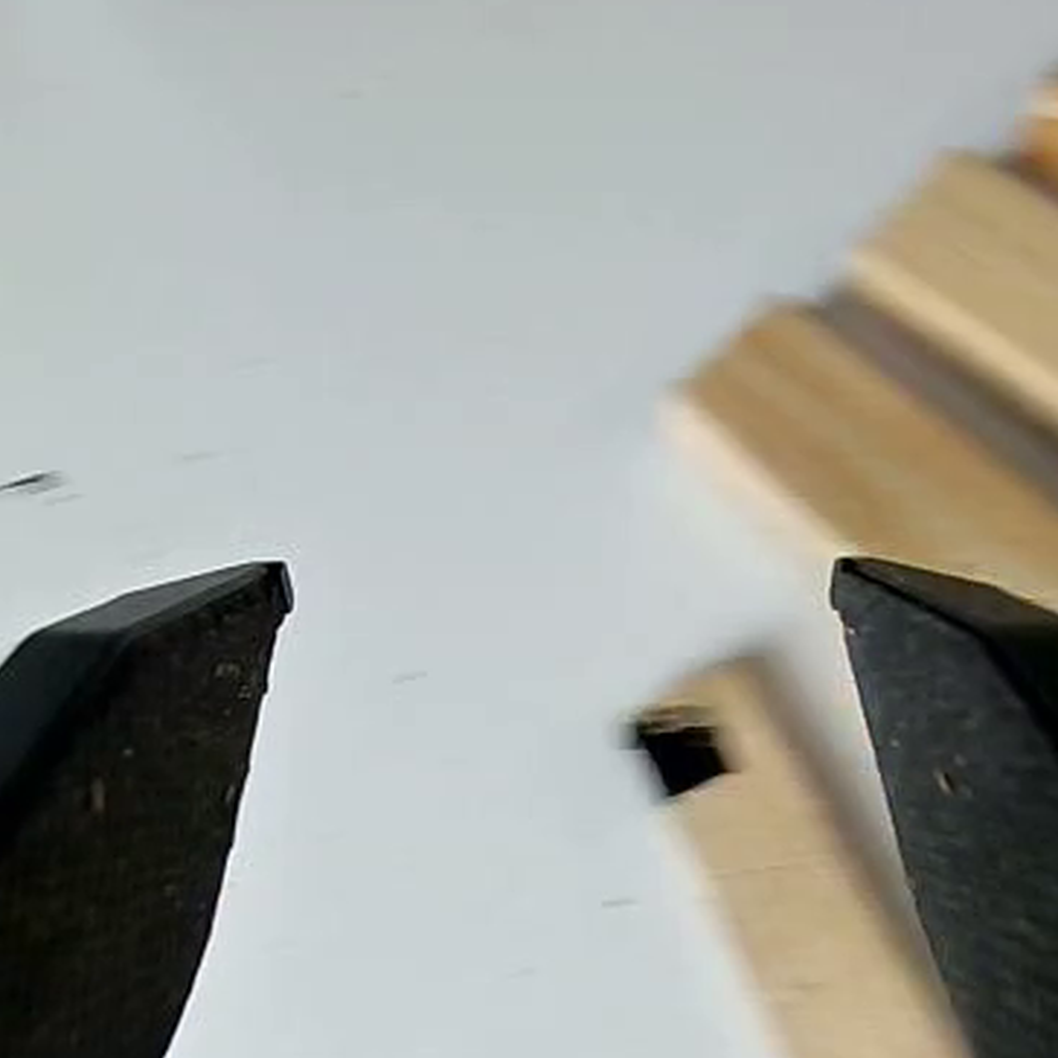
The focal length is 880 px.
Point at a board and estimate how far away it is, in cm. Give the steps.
Location: (794, 850)
Opposite edges: (747, 967), (883, 907)
Size in the image = √((883 − 747)² + (967 − 907)²) = 149 px
Actual size ≈ 2.5 cm
Distance = focal length × actual size ÷ size in the image = 880 × 2.5 ÷ 149 = 14.8 cm
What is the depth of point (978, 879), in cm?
7.1
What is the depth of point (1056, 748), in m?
0.06
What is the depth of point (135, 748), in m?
0.07
